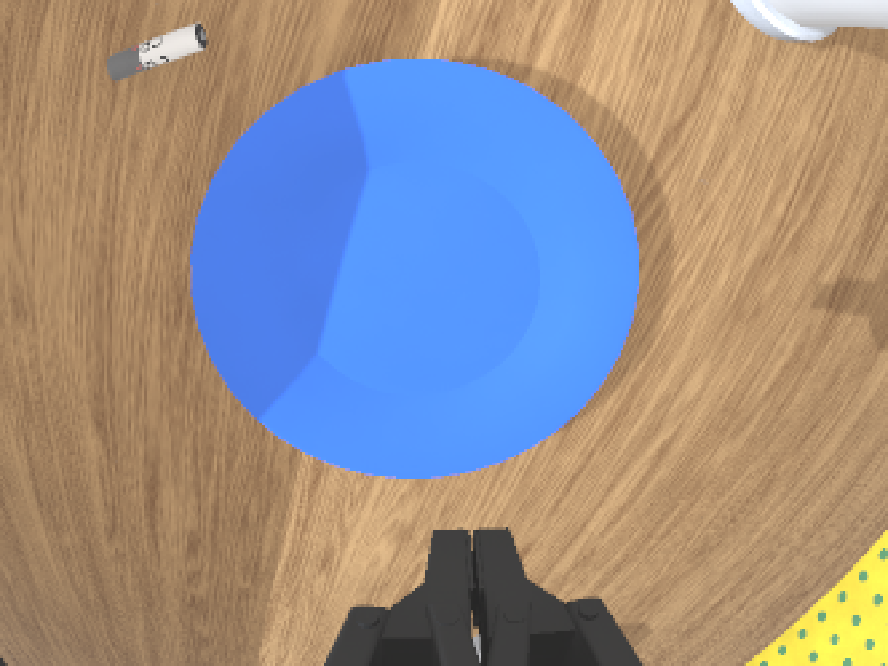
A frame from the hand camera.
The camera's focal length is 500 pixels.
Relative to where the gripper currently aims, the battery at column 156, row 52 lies 135 mm to the left and 138 mm up.
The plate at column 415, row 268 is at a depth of 247 mm.
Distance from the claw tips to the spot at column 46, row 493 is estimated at 401 mm.
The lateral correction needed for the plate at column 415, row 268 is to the left.
